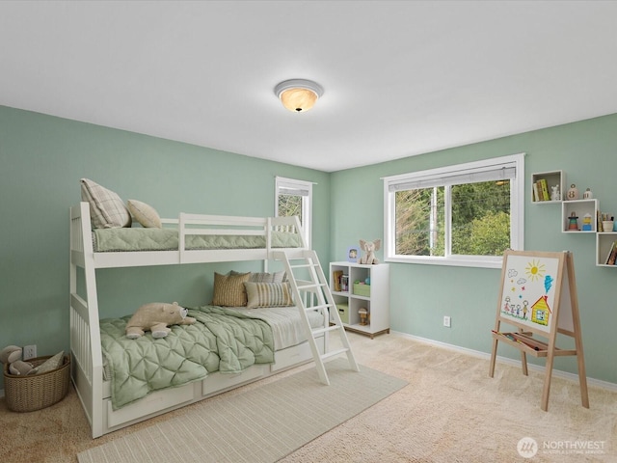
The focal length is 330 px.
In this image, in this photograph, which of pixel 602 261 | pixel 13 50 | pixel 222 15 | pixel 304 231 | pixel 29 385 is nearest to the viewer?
pixel 222 15

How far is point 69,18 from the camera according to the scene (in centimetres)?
165

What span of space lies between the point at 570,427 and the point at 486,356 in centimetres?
137

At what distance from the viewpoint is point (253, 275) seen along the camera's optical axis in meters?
3.92

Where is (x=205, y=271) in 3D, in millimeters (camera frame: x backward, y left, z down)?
(-3852, 1198, 467)

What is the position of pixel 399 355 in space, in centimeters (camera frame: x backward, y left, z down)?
(-367, -101, 138)

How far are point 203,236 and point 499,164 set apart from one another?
3146mm

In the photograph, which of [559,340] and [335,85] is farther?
[559,340]

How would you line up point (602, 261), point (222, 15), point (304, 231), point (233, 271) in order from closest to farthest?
point (222, 15)
point (602, 261)
point (233, 271)
point (304, 231)

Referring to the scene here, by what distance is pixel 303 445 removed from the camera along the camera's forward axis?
2078 millimetres

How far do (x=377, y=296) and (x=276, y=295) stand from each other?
1454 mm

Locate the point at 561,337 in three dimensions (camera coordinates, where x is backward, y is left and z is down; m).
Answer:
(-3.09, -2.37, 0.99)

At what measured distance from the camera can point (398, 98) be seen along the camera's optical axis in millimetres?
2562

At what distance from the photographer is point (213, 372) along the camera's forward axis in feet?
8.64

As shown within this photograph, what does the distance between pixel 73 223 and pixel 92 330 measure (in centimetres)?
111

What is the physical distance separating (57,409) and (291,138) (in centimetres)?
310

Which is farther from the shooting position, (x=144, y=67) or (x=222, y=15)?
(x=144, y=67)

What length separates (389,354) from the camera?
12.1 feet

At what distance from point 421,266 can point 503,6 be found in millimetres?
3110

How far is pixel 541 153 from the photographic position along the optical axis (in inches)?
129

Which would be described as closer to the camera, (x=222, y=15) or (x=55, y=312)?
(x=222, y=15)

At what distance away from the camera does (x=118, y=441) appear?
6.88ft

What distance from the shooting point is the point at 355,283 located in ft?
15.0
